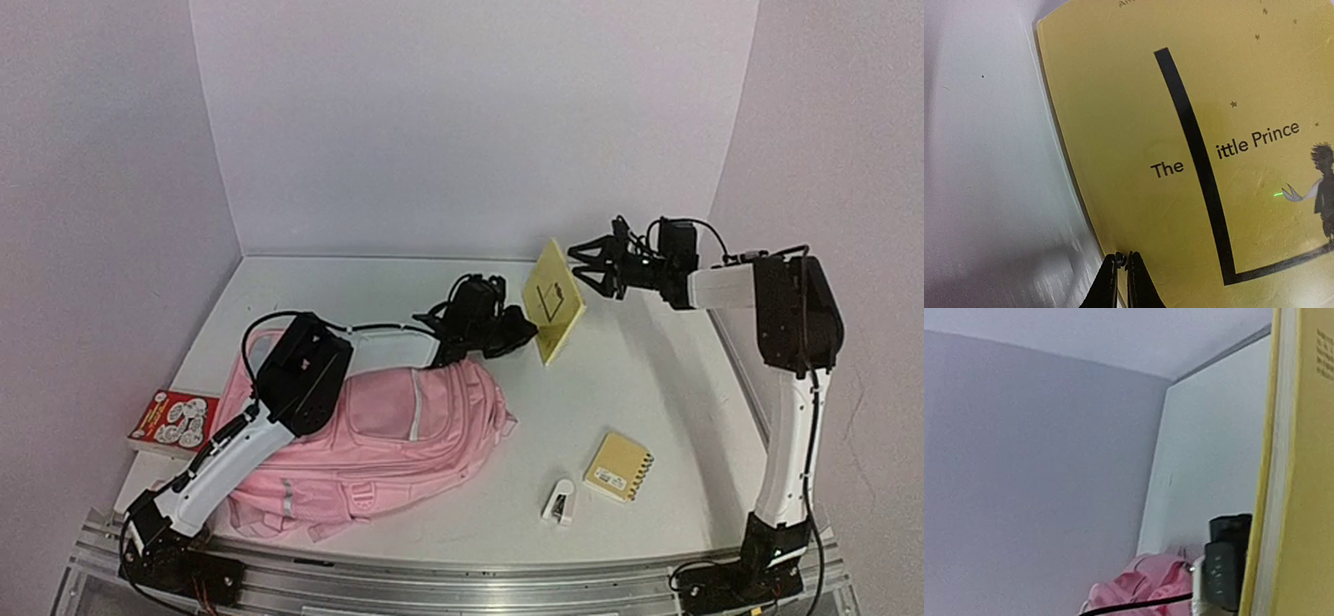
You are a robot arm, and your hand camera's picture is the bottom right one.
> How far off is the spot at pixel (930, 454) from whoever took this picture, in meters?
About 0.780 m
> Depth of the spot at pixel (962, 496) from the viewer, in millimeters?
About 795 mm
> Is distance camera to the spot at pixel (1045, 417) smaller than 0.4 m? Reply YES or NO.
NO
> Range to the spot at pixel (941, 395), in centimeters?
About 78.4 cm
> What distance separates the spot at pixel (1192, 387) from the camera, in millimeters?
About 673 mm
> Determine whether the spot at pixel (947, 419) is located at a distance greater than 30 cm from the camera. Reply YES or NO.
YES
